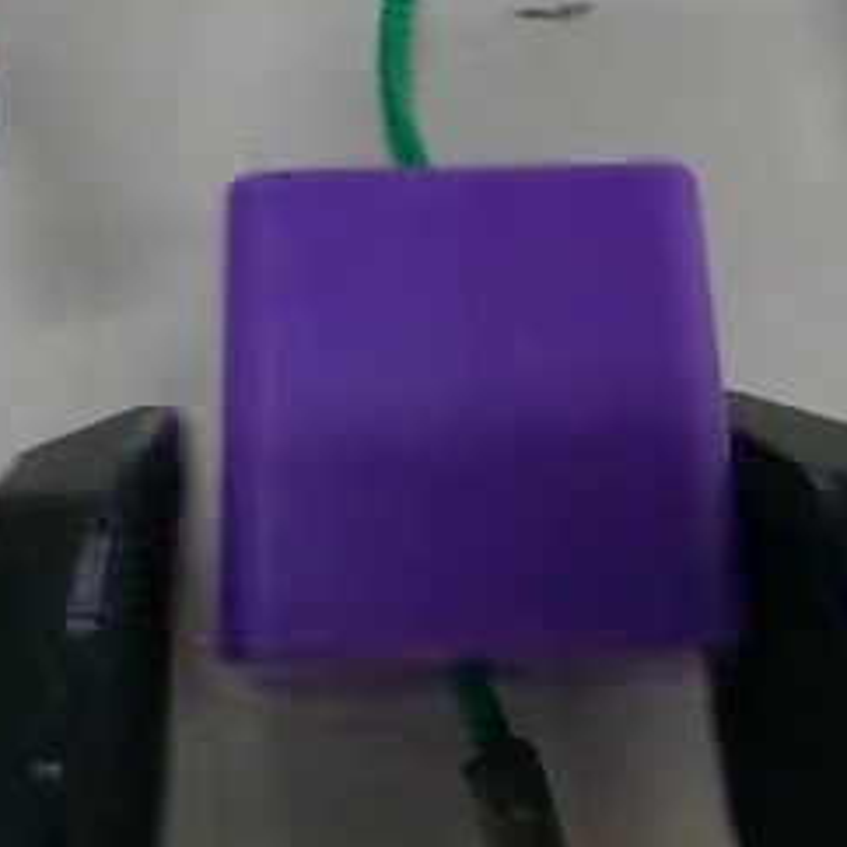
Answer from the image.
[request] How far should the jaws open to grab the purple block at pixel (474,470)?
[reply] The real-world width of the purple block at pixel (474,470) is close to 2.8 cm.
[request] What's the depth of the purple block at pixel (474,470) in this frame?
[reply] Measured from the camera, the purple block at pixel (474,470) is 7.6 cm away.
